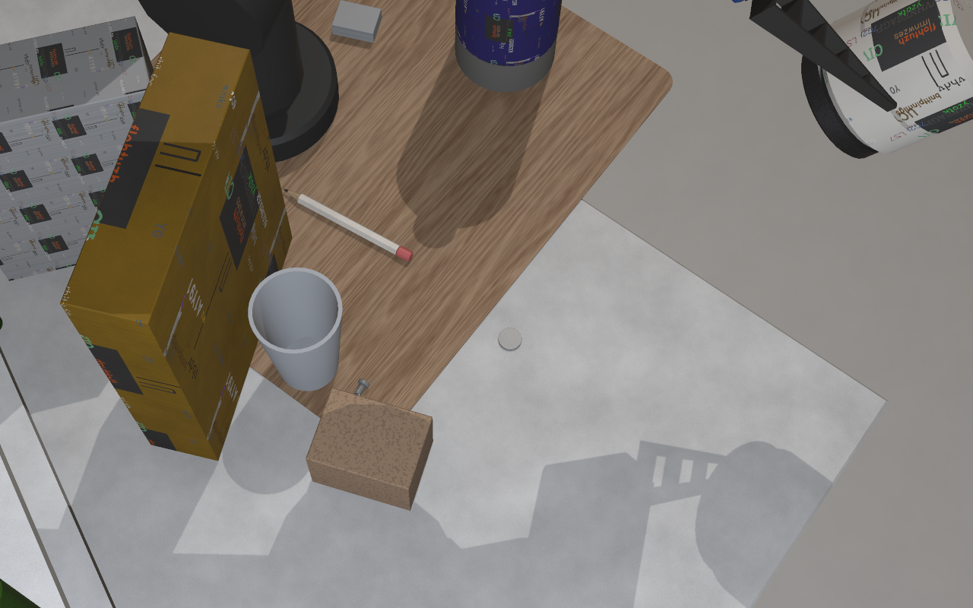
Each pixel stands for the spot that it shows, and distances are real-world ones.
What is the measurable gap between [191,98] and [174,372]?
0.173 metres

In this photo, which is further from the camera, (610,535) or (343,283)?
(343,283)

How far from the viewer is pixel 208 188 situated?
83.6 cm

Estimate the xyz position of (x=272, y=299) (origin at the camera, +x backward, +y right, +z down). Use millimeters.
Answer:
(-993, -158, -3)

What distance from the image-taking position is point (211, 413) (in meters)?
0.970

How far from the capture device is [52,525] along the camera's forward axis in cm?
98.4

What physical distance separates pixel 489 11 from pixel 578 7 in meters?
1.085

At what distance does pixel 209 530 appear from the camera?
3.293 feet

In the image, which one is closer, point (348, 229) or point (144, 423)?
point (144, 423)

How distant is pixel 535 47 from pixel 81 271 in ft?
1.539

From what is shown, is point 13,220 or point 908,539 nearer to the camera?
point 13,220

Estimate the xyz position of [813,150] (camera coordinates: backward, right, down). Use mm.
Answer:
(-2022, 492, -230)

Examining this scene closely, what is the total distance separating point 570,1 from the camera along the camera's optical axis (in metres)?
2.118

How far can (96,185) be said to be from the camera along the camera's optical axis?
0.989m

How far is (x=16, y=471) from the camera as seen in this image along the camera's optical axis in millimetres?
1000

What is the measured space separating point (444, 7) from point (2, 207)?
0.430 meters

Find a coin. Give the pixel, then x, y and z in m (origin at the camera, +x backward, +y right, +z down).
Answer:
[509,339], at (-1.071, 0.018, 0.028)

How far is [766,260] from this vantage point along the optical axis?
1.945m

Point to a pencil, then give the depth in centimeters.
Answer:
(352, 225), 109.9 centimeters
